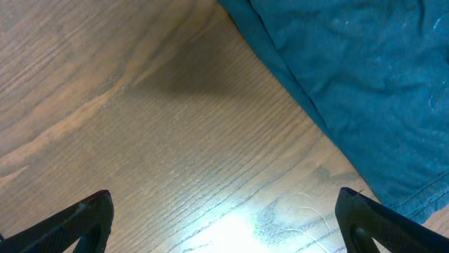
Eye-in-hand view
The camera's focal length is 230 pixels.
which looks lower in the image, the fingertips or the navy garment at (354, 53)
The fingertips.

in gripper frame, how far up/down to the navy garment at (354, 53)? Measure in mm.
Up by 43 mm.

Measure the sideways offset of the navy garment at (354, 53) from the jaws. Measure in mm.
Right by 133 mm.

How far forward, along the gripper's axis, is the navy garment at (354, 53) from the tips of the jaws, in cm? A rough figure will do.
About 17 cm.

